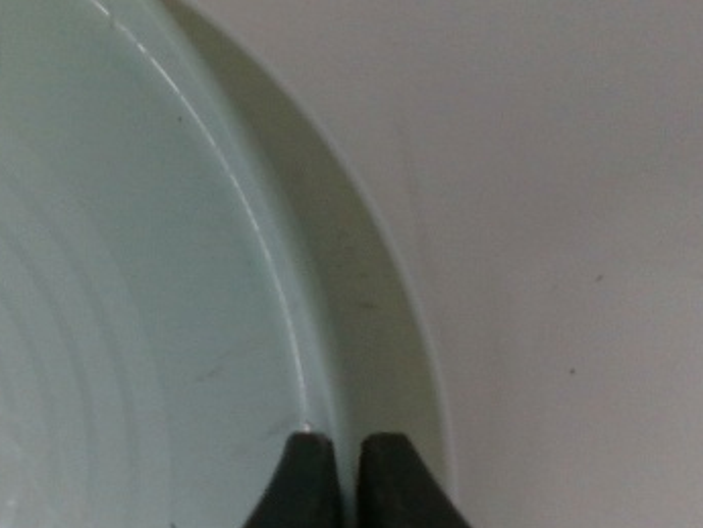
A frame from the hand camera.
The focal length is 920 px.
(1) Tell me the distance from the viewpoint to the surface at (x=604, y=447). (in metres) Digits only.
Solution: 0.146
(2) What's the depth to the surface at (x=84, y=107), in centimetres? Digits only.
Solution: 15.4
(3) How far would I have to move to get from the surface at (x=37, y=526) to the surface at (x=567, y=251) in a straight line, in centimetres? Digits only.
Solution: 10.5
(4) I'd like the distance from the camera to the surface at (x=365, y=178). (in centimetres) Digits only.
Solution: 15.2
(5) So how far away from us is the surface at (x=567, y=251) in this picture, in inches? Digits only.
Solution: 5.7
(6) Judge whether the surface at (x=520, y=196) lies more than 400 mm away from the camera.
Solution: No
